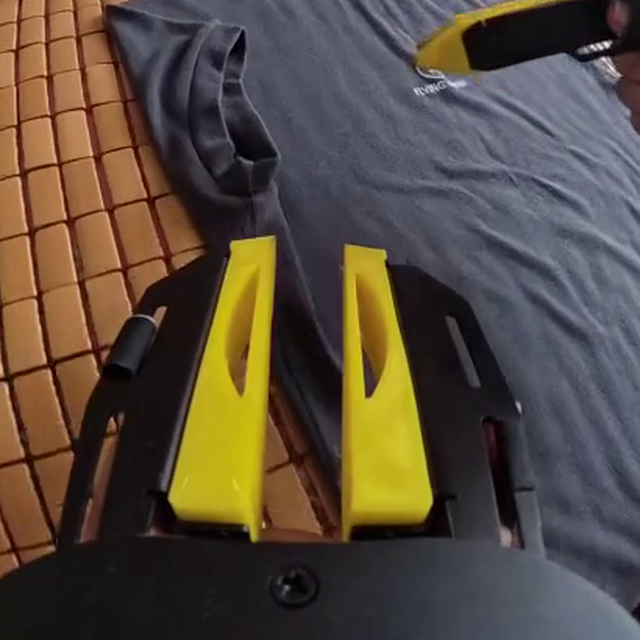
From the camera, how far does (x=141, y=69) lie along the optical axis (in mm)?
274

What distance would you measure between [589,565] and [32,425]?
1.128 ft

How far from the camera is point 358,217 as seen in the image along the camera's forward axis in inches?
10.96

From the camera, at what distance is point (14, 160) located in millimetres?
236

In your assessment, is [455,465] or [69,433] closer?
[455,465]

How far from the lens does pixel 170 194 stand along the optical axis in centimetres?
26.0

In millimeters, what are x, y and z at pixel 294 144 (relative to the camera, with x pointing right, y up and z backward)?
(-18, 121, -288)

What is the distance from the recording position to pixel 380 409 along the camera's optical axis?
8.1 cm

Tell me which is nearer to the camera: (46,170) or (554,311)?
(46,170)

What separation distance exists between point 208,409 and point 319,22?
1.249 ft

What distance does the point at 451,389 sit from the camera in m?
0.08

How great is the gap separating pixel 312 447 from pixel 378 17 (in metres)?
0.38

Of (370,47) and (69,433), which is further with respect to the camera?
(370,47)

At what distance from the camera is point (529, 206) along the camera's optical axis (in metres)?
0.32

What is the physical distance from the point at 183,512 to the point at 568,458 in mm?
274

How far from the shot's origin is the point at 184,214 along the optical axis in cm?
25.7

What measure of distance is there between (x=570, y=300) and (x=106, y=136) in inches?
13.89

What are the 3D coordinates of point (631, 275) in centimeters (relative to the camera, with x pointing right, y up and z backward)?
(26.8, 2.8, -32.2)

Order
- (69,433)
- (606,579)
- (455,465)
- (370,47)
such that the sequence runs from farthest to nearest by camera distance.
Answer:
(370,47) → (606,579) → (69,433) → (455,465)

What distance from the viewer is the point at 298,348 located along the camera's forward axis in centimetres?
24.4

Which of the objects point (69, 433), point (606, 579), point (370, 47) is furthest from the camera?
point (370, 47)

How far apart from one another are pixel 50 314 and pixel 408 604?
23.4cm

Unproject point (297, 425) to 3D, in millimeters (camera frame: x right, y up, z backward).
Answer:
(-12, -57, -236)
